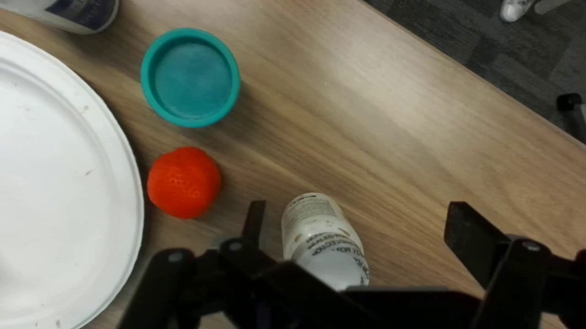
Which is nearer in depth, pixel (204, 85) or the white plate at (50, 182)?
Pixel (204, 85)
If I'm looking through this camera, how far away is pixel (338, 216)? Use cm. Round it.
Approx. 20 cm
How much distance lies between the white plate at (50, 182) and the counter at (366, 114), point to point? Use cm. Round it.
Approx. 23 cm
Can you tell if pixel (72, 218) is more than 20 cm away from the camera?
Yes
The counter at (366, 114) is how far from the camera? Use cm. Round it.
Approx. 24 cm
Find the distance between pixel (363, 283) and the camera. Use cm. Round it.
Approx. 17 cm
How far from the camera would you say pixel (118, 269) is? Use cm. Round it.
Approx. 23 cm
